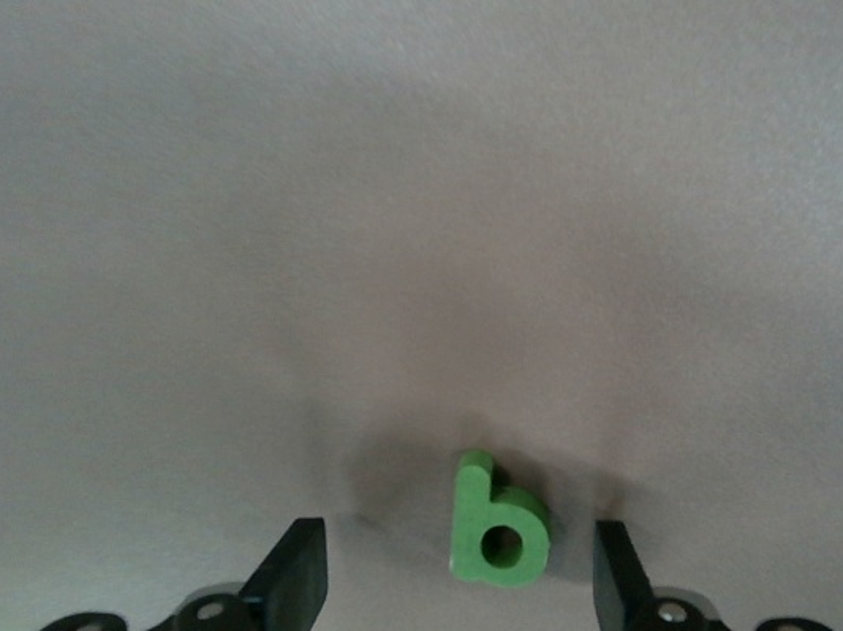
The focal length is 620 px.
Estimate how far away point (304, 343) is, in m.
0.147
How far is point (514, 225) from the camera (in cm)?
13.4
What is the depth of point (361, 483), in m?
0.155
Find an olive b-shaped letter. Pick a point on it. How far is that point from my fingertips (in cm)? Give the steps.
Where the fingertips would meet: at (458, 567), depth ≈ 16.4 cm
Olive b-shaped letter: at (500, 522), depth ≈ 14.1 cm
Ahead = object depth − fingertip depth = 14.1 − 16.4 = -2.3 cm
Right of the fingertips ≈ 1.1 cm
Down from the fingertips ≈ -1.9 cm
Total distance = √(ahead² + right² + down²) = √((-2.3)² + 1.1² + (-1.9)²) = 3.2 cm
